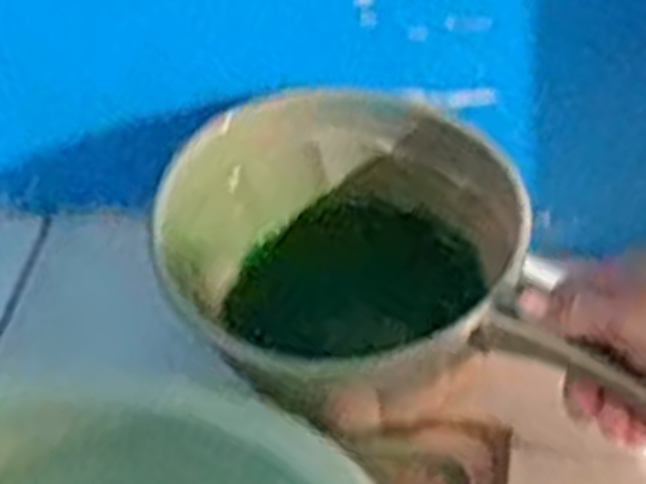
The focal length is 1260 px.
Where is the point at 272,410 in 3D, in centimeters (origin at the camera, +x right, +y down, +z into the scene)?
(-2.3, 7.7, 57.6)

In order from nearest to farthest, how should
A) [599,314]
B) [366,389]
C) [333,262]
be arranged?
[599,314], [366,389], [333,262]

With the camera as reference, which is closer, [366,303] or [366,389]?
[366,389]

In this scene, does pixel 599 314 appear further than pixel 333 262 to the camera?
No

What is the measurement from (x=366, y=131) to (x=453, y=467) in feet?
0.598

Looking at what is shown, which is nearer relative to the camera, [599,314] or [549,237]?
[599,314]

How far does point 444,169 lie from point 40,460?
10.15 inches

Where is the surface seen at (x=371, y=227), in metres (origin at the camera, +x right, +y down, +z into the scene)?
(0.027, -0.008, 0.706)

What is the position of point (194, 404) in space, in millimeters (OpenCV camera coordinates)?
(-59, 74, 580)

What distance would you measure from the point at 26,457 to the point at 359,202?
0.728ft

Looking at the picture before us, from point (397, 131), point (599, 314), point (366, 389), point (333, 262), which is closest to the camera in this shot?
point (599, 314)

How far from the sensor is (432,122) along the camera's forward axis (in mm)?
650

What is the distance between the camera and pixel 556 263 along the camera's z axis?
0.713 metres

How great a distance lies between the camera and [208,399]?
0.576 m

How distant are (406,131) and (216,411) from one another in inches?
7.27

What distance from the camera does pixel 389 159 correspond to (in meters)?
0.679

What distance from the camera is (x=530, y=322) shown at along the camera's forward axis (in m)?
0.549

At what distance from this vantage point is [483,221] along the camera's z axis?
657 millimetres

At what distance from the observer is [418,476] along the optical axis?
64.6 cm

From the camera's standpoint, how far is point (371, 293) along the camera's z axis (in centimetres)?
72.0

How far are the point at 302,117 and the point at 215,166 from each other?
0.173ft

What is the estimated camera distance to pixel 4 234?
77.6 cm

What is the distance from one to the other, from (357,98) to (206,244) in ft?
0.372
